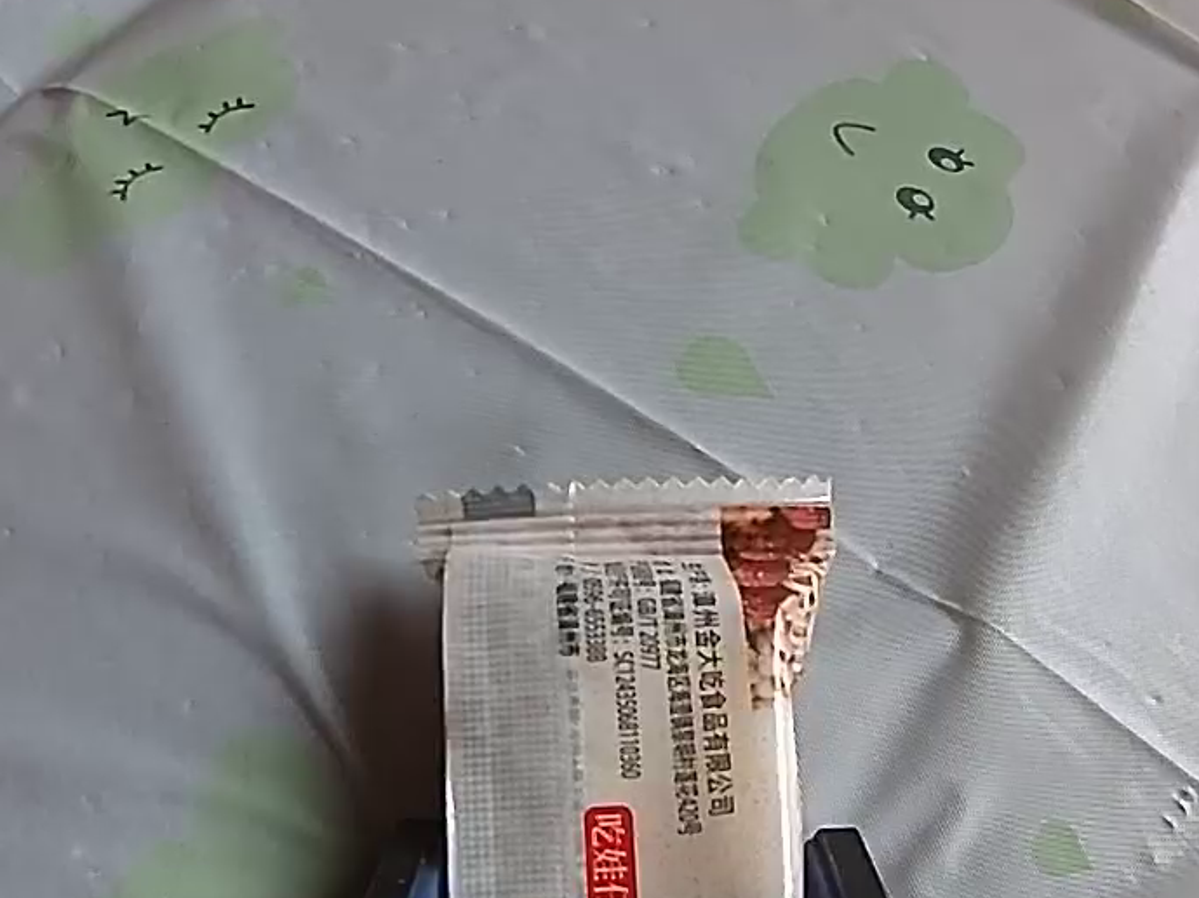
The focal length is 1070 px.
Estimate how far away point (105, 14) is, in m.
0.197
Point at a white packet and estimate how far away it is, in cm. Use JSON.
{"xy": [623, 629], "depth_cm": 11.6}
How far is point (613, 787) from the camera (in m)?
0.110
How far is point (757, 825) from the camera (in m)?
0.110
